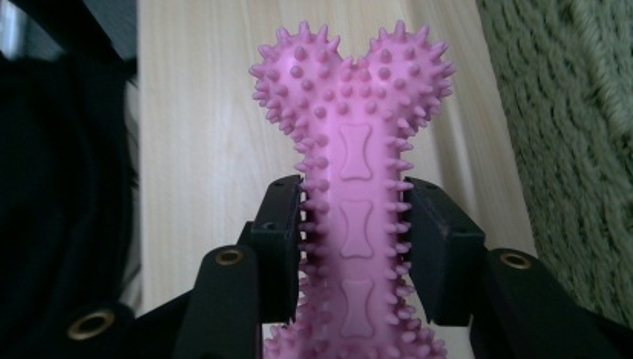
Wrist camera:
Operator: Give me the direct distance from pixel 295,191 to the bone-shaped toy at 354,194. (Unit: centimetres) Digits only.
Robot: 2
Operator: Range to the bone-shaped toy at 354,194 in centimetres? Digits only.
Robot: 8
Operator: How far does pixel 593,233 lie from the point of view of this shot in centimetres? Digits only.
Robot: 14
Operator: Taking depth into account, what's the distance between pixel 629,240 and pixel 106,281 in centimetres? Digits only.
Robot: 34
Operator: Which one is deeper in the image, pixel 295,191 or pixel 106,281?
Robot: pixel 106,281
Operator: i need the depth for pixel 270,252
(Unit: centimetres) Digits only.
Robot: 7
